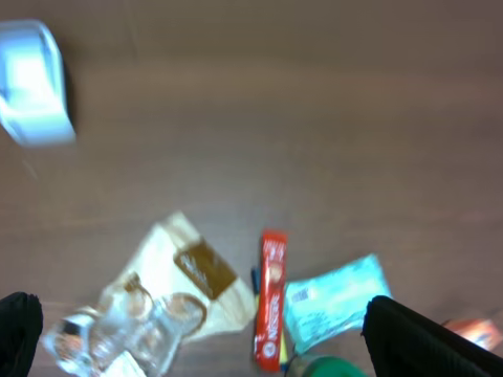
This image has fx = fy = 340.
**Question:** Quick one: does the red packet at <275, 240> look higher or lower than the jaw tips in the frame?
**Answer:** higher

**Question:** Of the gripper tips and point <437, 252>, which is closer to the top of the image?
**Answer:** point <437, 252>

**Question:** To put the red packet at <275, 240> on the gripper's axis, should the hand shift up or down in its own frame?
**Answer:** down

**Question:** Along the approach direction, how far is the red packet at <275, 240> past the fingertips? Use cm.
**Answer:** approx. 29 centimeters

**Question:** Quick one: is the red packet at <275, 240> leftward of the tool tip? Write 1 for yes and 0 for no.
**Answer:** 0

